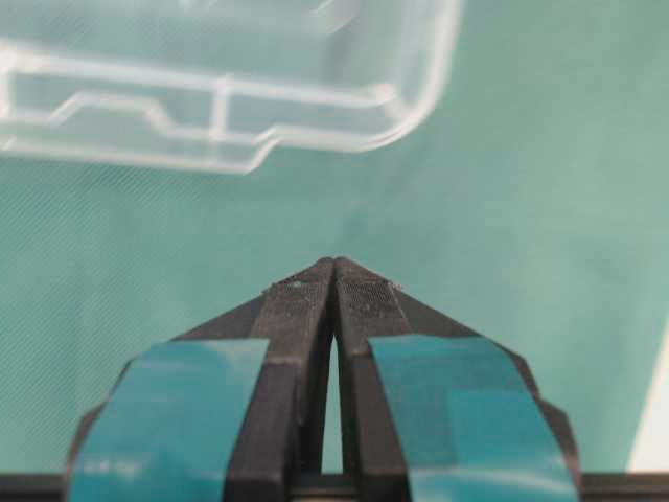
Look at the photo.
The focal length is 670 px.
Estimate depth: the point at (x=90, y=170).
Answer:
~213 mm.
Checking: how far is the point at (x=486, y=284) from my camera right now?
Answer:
~254 mm.
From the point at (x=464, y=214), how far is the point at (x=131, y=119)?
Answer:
~121 mm.
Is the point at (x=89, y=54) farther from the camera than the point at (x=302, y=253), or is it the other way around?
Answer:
The point at (x=302, y=253).
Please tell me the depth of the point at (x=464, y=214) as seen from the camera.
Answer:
~243 mm.
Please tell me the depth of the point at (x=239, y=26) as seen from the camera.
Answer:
~207 mm.
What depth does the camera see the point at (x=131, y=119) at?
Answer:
~210 mm.
